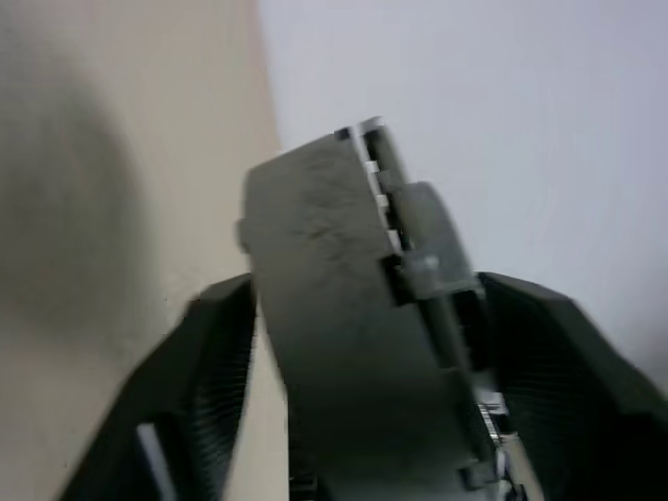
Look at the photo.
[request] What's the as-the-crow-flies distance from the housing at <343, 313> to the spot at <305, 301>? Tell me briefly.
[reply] ~0.8 centimetres
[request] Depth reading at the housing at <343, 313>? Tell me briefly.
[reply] 7.3 centimetres.
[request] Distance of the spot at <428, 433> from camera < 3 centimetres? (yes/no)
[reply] No.
